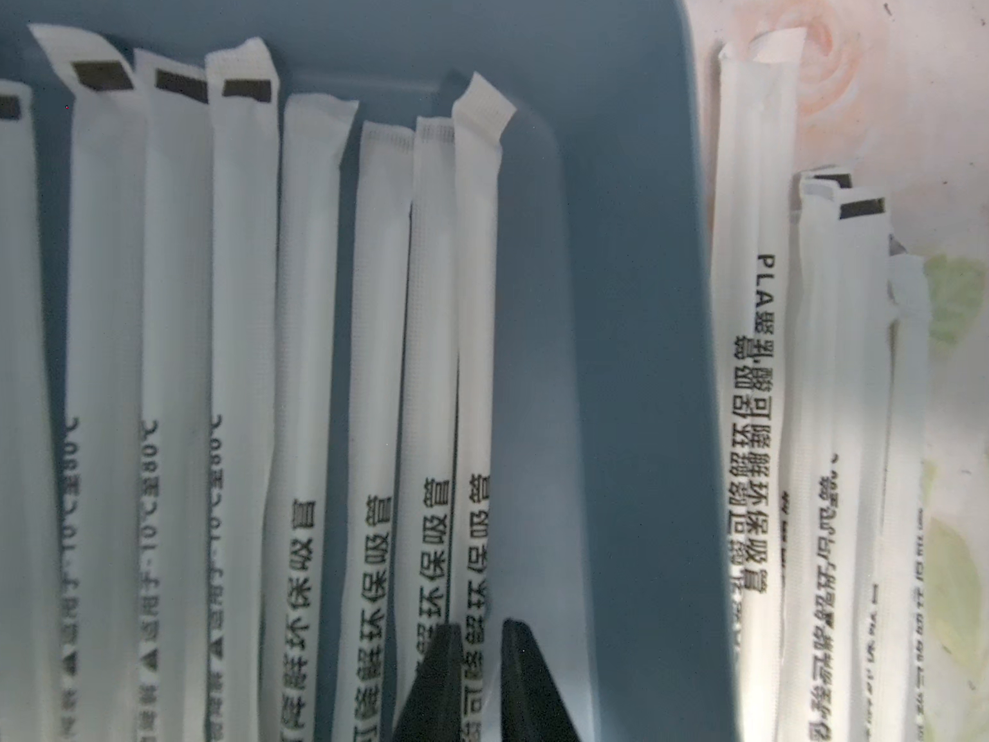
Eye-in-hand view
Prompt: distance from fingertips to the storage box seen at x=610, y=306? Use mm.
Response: 72 millimeters

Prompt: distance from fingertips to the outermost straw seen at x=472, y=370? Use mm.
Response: 53 millimeters

